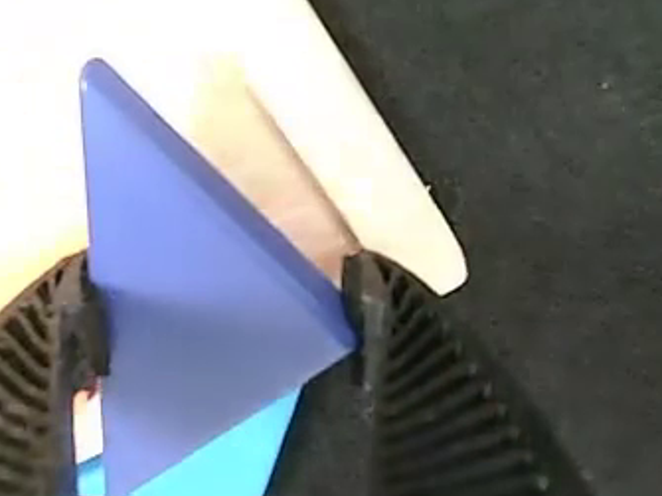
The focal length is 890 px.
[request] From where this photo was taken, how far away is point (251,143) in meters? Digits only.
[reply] 0.127
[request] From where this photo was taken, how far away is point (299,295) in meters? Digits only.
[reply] 0.119
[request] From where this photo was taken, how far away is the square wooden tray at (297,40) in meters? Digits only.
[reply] 0.120
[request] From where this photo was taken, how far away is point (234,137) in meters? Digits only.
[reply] 0.127
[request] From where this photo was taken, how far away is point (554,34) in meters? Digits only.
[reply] 0.125
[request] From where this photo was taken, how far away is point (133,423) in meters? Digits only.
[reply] 0.136
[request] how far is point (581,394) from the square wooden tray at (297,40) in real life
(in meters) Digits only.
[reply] 0.080
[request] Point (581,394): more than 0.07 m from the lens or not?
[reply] yes
